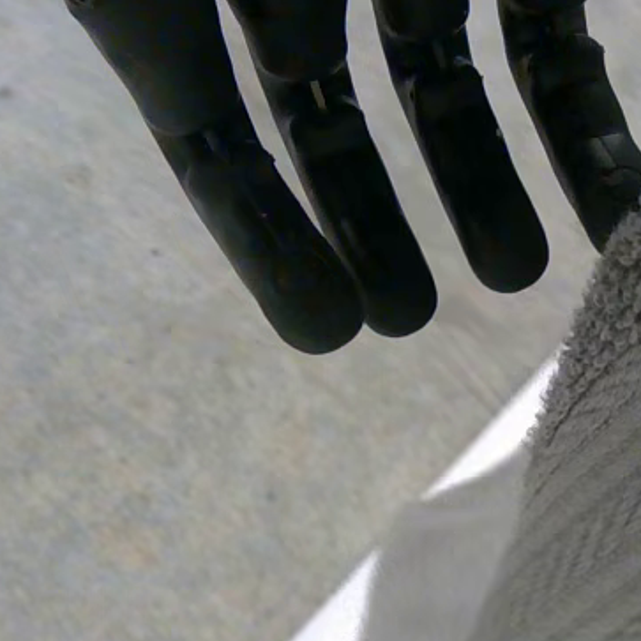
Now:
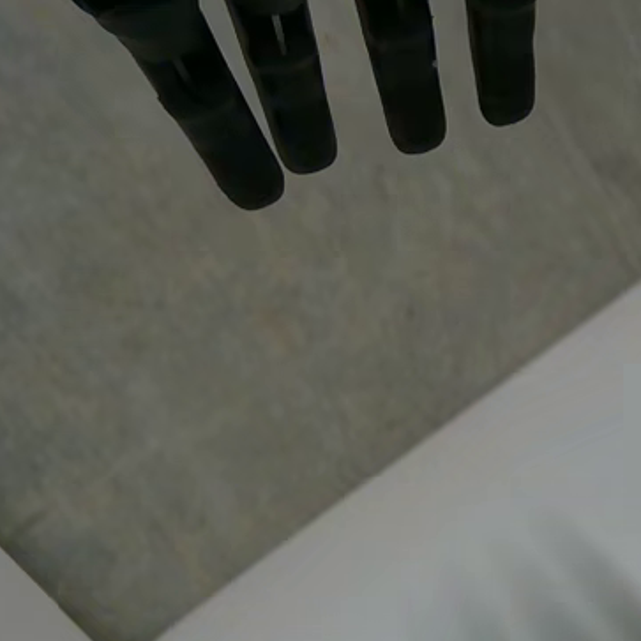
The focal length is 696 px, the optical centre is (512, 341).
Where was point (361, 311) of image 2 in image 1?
[219, 502]
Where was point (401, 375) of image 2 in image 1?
[272, 559]
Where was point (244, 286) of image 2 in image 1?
[87, 503]
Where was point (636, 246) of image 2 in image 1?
[488, 382]
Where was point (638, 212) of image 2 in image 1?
[483, 351]
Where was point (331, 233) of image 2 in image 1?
[176, 430]
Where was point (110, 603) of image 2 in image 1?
out of view
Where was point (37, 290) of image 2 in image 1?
out of view
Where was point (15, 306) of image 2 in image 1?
out of view
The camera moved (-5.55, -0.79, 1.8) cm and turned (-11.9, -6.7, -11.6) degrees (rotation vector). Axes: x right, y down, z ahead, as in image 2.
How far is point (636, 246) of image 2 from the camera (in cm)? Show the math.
Same point in image 1: (488, 382)
Lens distortion: small
Without the rotation = (488, 382) rotated by (11.9, 6.7, 11.6) degrees = (576, 240)
Parallax in x = 576 − 636 = -60 px
Pixels from centre = 576 − 512 = 64 px
Depth = (focal length × move right − pixels from centre × move ahead) ÷ parallax = (696 × (-5.55) − 64 × 1.8) ÷ (-60) = (-3862.8 − 115.2) ÷ (-60) = -3978 ÷ (-60) = 66.3 cm
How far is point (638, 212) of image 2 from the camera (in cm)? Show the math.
Same point in image 1: (483, 351)
Lens distortion: small
Without the rotation = (483, 351) rotated by (11.9, 6.7, 11.6) degrees = (578, 208)
Parallax in x = 578 − 638 = -60 px
Pixels from centre = 578 − 512 = 66 px
Depth = (focal length × move right − pixels from centre × move ahead) ÷ parallax = (696 × (-5.55) − 66 × 1.8) ÷ (-60) = (-3862.8 − 118.8) ÷ (-60) = -3981.6 ÷ (-60) = 66.4 cm
